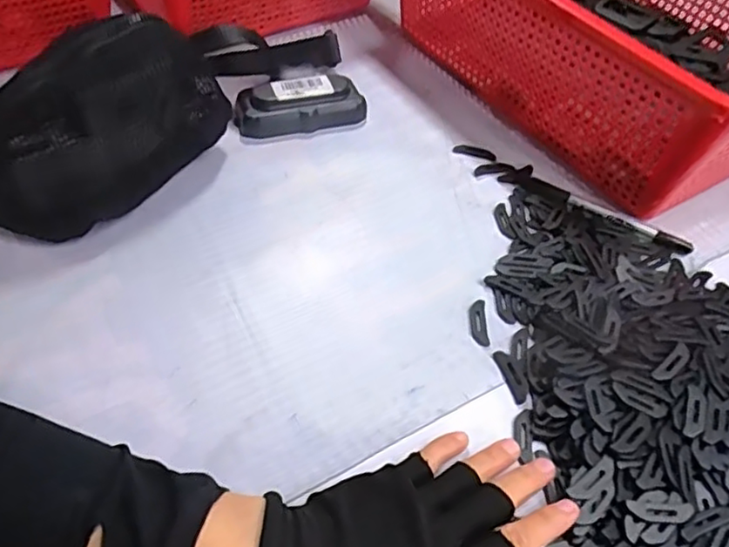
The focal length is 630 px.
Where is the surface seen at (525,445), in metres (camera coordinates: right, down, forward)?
(0.091, 0.097, 0.361)

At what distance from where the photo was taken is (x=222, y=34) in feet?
1.66

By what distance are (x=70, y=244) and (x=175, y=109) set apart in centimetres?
12.5

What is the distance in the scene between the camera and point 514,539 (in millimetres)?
301

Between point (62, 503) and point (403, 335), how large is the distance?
0.22 meters

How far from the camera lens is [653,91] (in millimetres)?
434

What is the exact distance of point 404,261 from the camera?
45.1 cm

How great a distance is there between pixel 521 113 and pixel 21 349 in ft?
1.45

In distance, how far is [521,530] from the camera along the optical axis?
308 mm

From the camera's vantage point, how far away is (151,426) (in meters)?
0.34

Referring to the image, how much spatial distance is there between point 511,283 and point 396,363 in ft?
0.35

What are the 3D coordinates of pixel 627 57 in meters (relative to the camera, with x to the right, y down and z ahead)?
(0.177, -0.146, 0.434)

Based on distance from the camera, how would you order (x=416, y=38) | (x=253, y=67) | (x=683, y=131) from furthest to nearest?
(x=416, y=38), (x=253, y=67), (x=683, y=131)

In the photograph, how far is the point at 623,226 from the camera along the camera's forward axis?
48.8cm

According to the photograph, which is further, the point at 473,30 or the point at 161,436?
the point at 473,30

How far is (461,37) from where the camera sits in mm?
604

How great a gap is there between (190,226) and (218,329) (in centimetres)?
9.4

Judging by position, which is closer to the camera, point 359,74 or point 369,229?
point 369,229

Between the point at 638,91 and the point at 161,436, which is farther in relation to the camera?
the point at 638,91

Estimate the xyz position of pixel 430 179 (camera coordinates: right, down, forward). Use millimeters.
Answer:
(54, -76, 515)

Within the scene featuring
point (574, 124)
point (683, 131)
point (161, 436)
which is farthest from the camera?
point (574, 124)

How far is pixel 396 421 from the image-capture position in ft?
1.20

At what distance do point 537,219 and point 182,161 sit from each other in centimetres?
27.4
